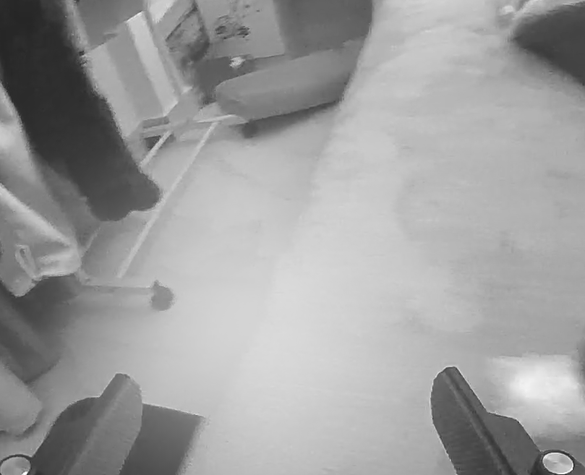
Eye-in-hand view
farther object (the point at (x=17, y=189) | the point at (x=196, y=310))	The point at (x=196, y=310).
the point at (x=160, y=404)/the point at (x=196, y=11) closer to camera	The point at (x=160, y=404).
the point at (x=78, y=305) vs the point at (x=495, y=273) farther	The point at (x=78, y=305).
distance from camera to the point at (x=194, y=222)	105.7 cm.
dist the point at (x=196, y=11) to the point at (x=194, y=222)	92.6 cm.
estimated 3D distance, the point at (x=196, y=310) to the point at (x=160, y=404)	20.6 cm.
